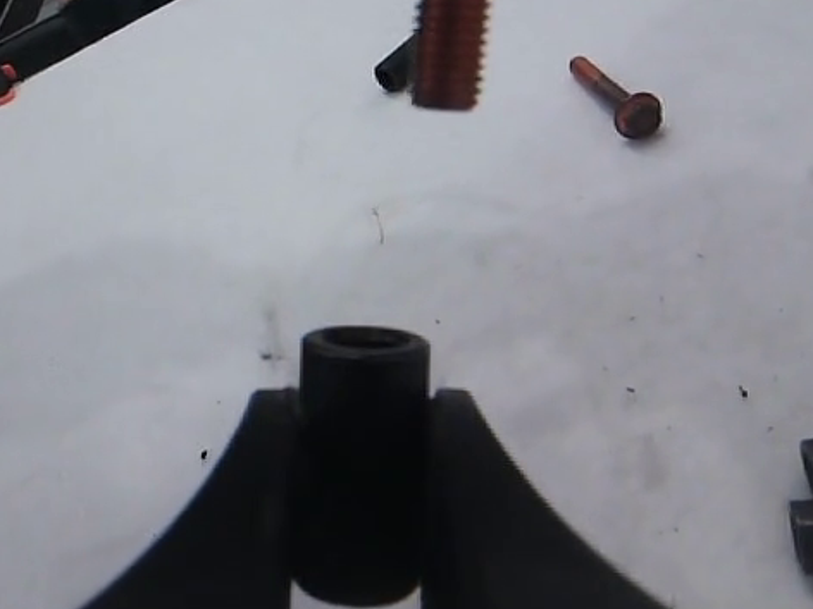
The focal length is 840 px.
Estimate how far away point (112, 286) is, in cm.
40.7
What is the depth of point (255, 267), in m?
0.38
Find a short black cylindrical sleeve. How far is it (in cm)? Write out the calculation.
Pixel: (362, 461)
Endpoints: (350, 606), (368, 325)
Size in the image = sqrt((368 - 350)**2 + (606 - 325)**2) = 282 px
True size ~ 3.6 cm
Depth = focal length * true size / size in the image = 840 * 3.6 / 282 = 10.7 cm
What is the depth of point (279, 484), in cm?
9.0
